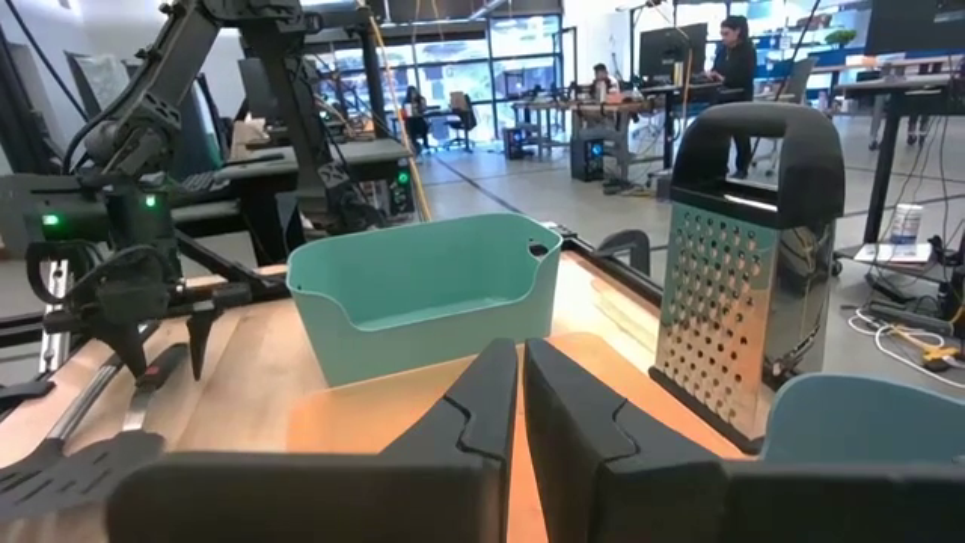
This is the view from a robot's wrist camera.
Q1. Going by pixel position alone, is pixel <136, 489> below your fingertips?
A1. yes

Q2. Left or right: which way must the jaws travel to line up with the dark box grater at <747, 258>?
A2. right

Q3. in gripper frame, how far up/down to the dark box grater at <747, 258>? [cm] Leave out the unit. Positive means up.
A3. -5.3

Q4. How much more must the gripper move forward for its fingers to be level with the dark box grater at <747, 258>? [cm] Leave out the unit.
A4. 22.6

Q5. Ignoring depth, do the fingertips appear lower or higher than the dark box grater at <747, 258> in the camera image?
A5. lower

